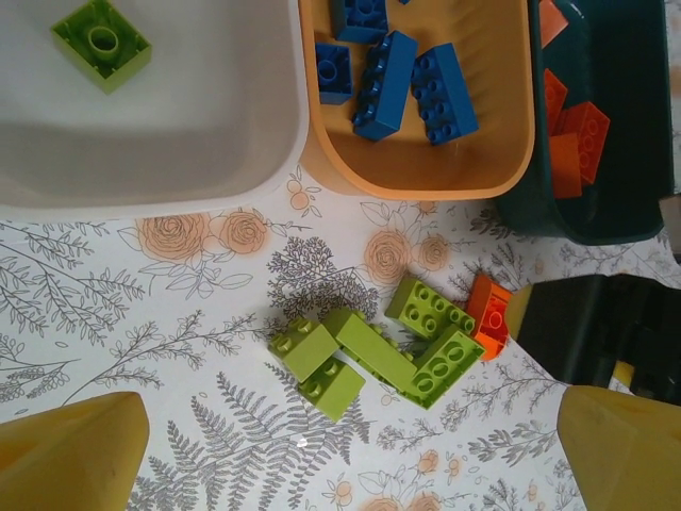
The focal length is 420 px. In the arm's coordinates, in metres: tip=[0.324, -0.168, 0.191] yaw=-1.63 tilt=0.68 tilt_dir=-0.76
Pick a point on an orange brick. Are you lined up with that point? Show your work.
Orange brick: pixel (564, 146)
Spot straight below the gripper: (215, 327)
Offset right in the image ~ 0.242 m
Offset up in the image ~ 0.126 m
Image right, in the arm's axes = (cos(yaw), sin(yaw)) = (cos(-1.63), sin(-1.63)) = (-0.059, -0.998)
Image up, in the arm's axes = (-sin(yaw), cos(yaw)) = (0.998, -0.059)
Move = offset right * image right + offset up * image up = 0.242 * (-0.059, -0.998) + 0.126 * (0.998, -0.059) = (0.111, -0.249) m
New position = tip + move = (0.324, -0.168) + (0.111, -0.249) = (0.435, -0.417) m
Length of the move = sqrt(0.111**2 + (-0.249)**2) = 0.273 m
Lined up (within 0.02 m)? 0.273 >= 0.02, so no
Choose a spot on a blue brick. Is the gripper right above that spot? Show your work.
Blue brick: pixel (381, 98)
Spot straight below the gripper: (215, 327)
Offset right in the image ~ 0.094 m
Offset up in the image ~ 0.142 m
Image right, in the arm's axes = (cos(yaw), sin(yaw)) = (cos(-1.63), sin(-1.63)) = (-0.059, -0.998)
Image up, in the arm's axes = (-sin(yaw), cos(yaw)) = (0.998, -0.059)
Move = offset right * image right + offset up * image up = 0.094 * (-0.059, -0.998) + 0.142 * (0.998, -0.059) = (0.136, -0.102) m
New position = tip + move = (0.324, -0.168) + (0.136, -0.102) = (0.460, -0.270) m
Length of the move = sqrt(0.136**2 + (-0.102)**2) = 0.170 m
Lined up (within 0.02 m)? 0.170 >= 0.02, so no
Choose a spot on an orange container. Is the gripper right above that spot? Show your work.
Orange container: pixel (479, 165)
Spot straight below the gripper: (215, 327)
Offset right in the image ~ 0.178 m
Offset up in the image ~ 0.109 m
Image right, in the arm's axes = (cos(yaw), sin(yaw)) = (cos(-1.63), sin(-1.63)) = (-0.059, -0.998)
Image up, in the arm's axes = (-sin(yaw), cos(yaw)) = (0.998, -0.059)
Move = offset right * image right + offset up * image up = 0.178 * (-0.059, -0.998) + 0.109 * (0.998, -0.059) = (0.098, -0.184) m
New position = tip + move = (0.324, -0.168) + (0.098, -0.184) = (0.422, -0.352) m
Length of the move = sqrt(0.098**2 + (-0.184)**2) = 0.208 m
Lined up (within 0.02 m)? 0.208 >= 0.02, so no
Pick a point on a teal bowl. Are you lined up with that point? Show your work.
Teal bowl: pixel (609, 58)
Spot straight below the gripper: (215, 327)
Offset right in the image ~ 0.355 m
Offset up in the image ~ 0.234 m
Image right, in the arm's axes = (cos(yaw), sin(yaw)) = (cos(-1.63), sin(-1.63)) = (-0.059, -0.998)
Image up, in the arm's axes = (-sin(yaw), cos(yaw)) = (0.998, -0.059)
Move = offset right * image right + offset up * image up = 0.355 * (-0.059, -0.998) + 0.234 * (0.998, -0.059) = (0.213, -0.368) m
New position = tip + move = (0.324, -0.168) + (0.213, -0.368) = (0.537, -0.536) m
Length of the move = sqrt(0.213**2 + (-0.368)**2) = 0.425 m
Lined up (within 0.02 m)? 0.425 >= 0.02, so no
